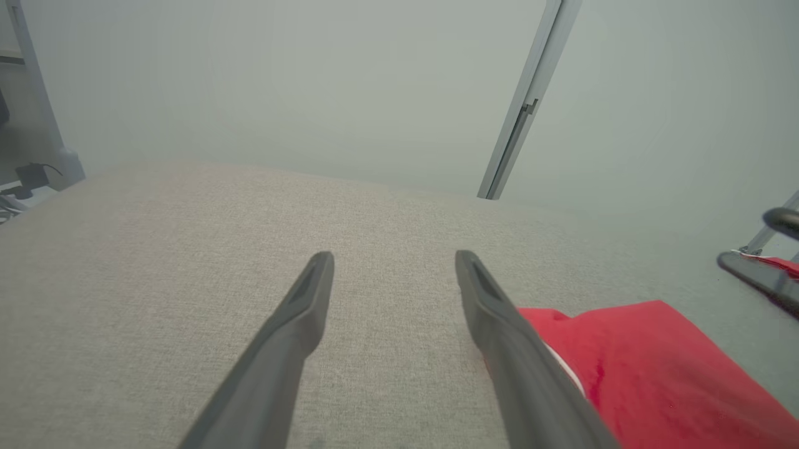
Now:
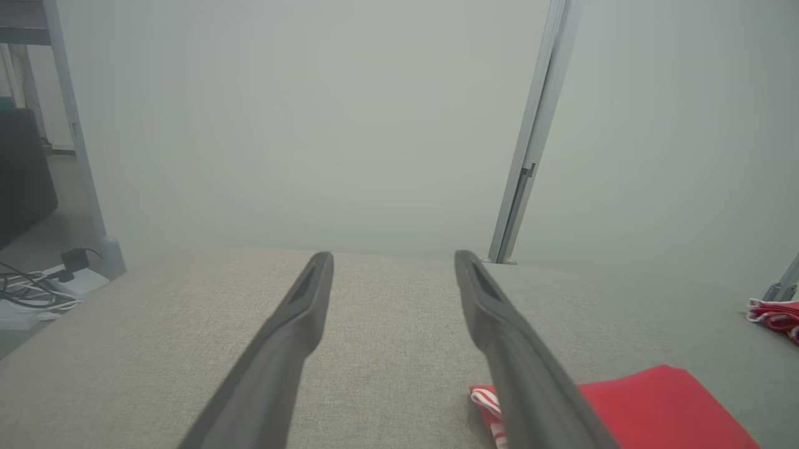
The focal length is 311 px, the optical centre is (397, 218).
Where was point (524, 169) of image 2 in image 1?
[525, 106]
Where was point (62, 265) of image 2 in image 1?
[18, 182]
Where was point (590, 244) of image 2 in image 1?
[577, 191]
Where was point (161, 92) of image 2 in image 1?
out of view
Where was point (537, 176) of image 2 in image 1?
[538, 113]
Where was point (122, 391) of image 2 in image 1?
[75, 294]
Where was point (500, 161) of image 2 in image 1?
[501, 94]
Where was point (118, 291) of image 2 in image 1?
[72, 195]
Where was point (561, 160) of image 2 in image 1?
[563, 100]
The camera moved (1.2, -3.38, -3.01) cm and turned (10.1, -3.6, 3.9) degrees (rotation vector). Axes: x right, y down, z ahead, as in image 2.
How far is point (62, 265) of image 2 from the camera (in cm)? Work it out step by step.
In image 1: (18, 182)
Lens distortion: too large to triangulate
Depth by eye ≈ 99.2 cm
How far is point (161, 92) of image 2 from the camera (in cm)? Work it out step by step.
In image 1: out of view, so can't triangulate
Depth by eye ≈ 60.6 cm
